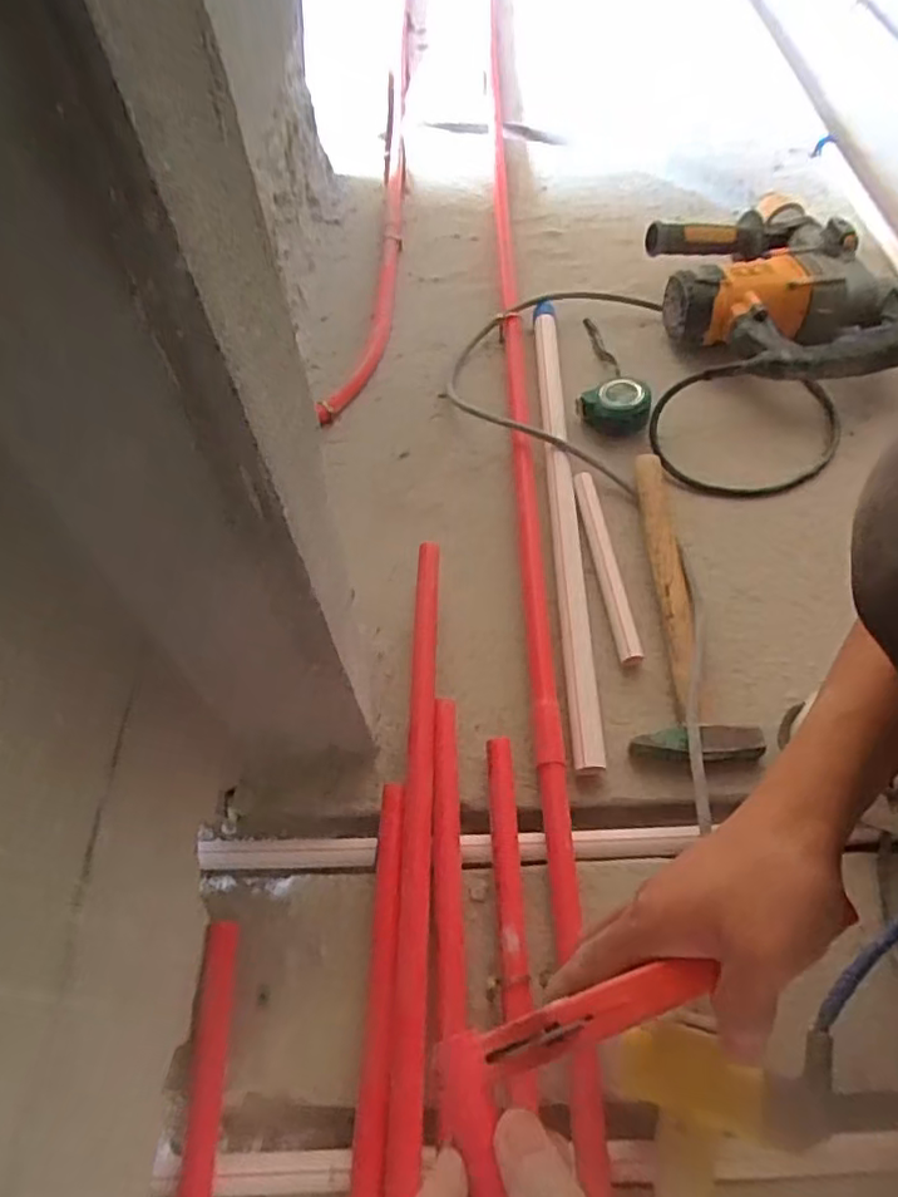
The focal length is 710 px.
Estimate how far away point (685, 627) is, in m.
0.613
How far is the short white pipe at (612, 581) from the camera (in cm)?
66.3
